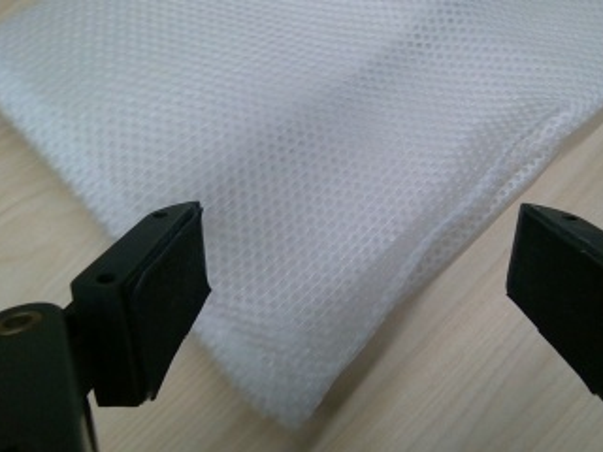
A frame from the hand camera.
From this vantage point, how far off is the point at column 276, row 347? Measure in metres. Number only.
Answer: 0.152
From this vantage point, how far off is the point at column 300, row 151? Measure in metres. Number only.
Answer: 0.171
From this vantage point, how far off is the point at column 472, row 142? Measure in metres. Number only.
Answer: 0.169
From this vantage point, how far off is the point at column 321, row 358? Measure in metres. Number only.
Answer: 0.150
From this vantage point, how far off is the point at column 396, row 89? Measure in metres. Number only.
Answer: 0.179
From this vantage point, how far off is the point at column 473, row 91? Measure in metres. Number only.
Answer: 0.178
